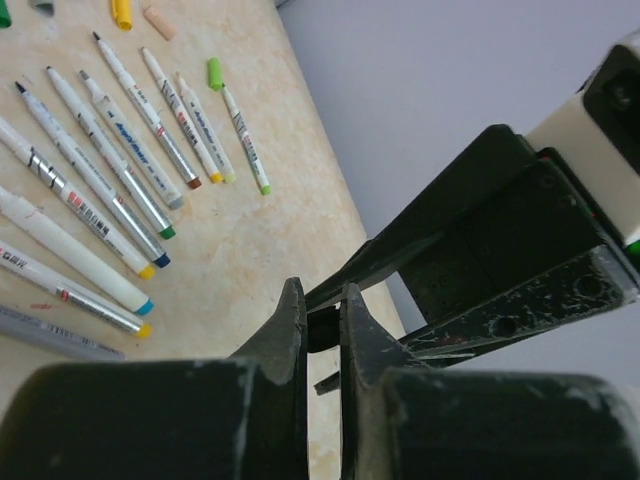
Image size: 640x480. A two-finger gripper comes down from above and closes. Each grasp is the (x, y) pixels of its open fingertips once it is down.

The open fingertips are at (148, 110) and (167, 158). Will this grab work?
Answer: No

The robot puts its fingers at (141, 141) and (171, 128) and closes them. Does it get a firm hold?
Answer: Yes

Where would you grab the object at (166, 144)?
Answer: [[131, 127], [164, 116]]

